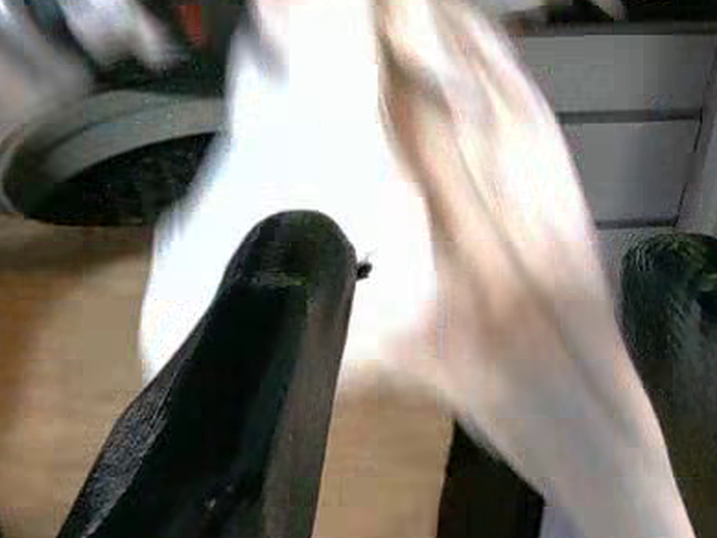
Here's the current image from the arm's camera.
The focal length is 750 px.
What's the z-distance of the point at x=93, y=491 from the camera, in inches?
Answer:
The depth is 2.5 inches.
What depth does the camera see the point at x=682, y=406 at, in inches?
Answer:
Approximately 3.3 inches.
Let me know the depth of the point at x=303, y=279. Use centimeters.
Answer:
The point at x=303, y=279 sits about 8.1 centimeters away.
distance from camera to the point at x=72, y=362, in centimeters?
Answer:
Looks like 48.7 centimeters.
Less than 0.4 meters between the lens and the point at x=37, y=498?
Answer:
no
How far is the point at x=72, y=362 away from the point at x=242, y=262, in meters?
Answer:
Straight line: 0.437 meters.
